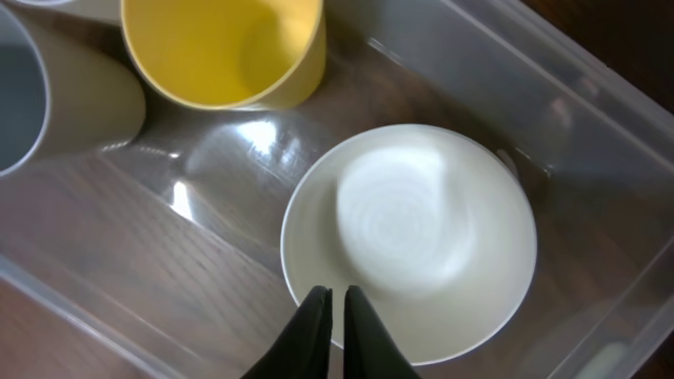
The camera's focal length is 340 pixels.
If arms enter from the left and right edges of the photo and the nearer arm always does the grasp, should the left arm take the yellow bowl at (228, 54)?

Yes.

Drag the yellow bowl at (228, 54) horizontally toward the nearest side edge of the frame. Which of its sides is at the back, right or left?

Right.

